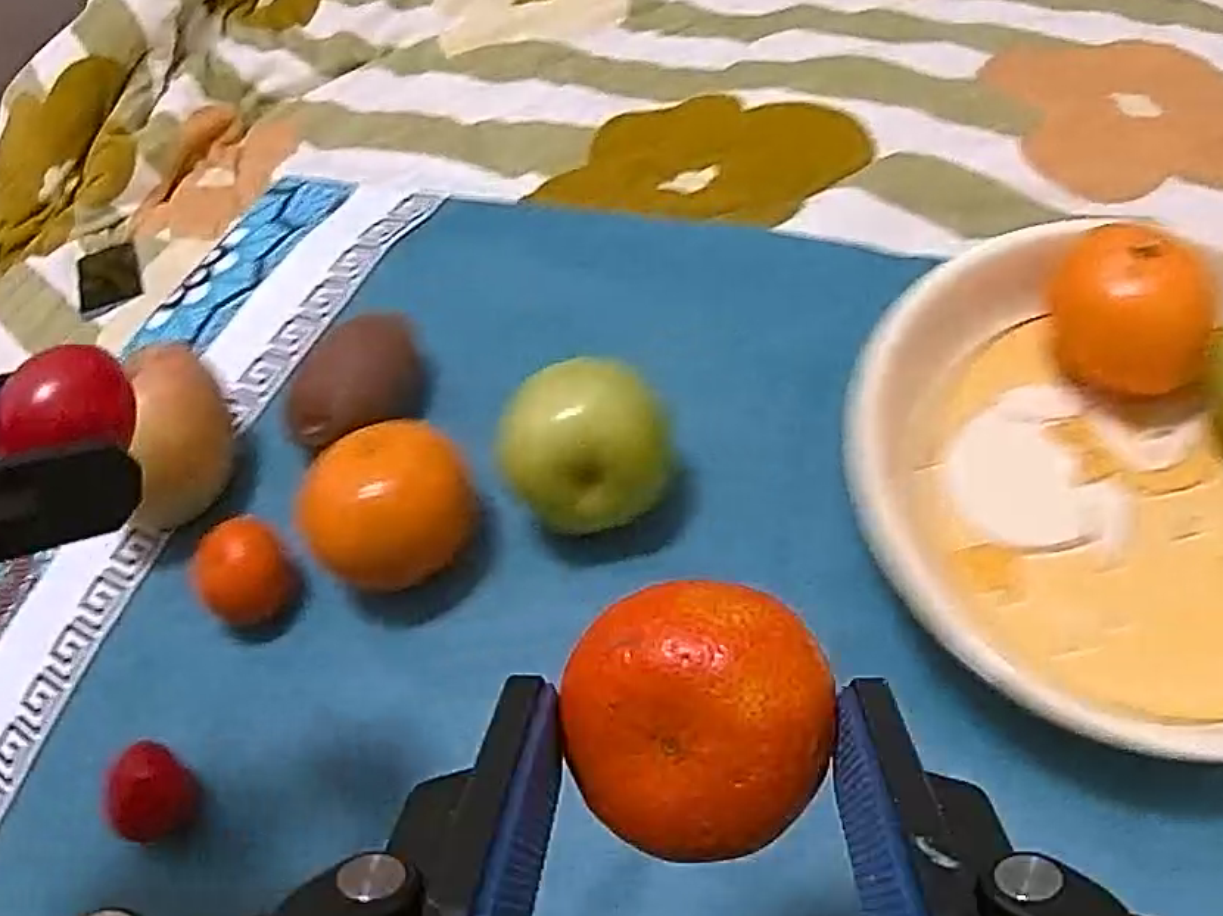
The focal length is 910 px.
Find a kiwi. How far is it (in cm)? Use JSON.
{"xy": [354, 398], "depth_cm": 31.0}
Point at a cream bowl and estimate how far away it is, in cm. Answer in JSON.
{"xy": [896, 535], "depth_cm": 23.3}
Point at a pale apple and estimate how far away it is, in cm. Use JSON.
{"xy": [184, 439], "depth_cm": 29.5}
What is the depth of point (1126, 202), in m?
0.633
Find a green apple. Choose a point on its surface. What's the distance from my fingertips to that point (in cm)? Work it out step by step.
Where the fingertips would meet: pixel (697, 730), depth ≈ 12.9 cm
Green apple: pixel (582, 446), depth ≈ 26.1 cm
Ahead = object depth − fingertip depth = 26.1 − 12.9 = 13.2 cm
Right of the fingertips ≈ -3.2 cm
Down from the fingertips ≈ -4.6 cm
Total distance = √(ahead² + right² + down²) = √(13.2² + (-3.2)² + (-4.6)²) = 14.3 cm
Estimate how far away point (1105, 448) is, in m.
0.273
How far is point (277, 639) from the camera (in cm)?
28.7
